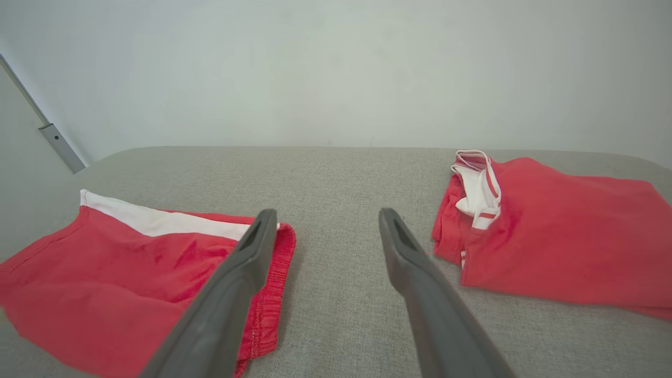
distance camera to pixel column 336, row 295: 20.6 cm.
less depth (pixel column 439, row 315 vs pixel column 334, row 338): Pixel column 439, row 315.
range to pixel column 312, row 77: 54.2 cm.
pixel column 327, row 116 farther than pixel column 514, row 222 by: 37.7 cm.
